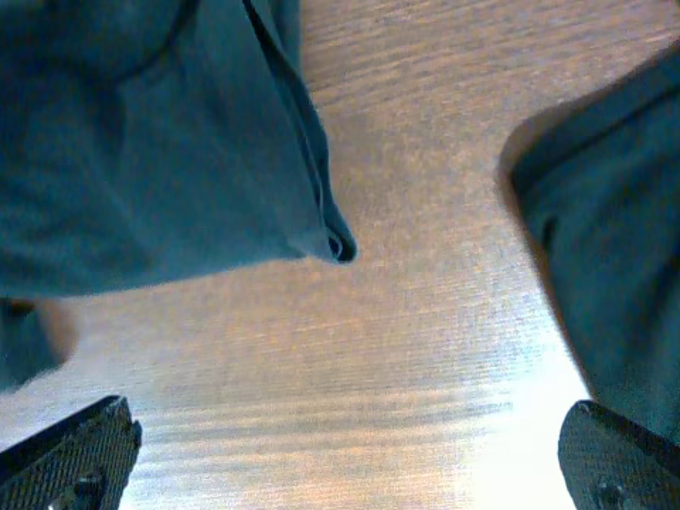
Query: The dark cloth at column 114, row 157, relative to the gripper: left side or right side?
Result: Left.
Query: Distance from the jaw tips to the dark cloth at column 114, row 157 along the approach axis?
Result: Approximately 0.143 m.
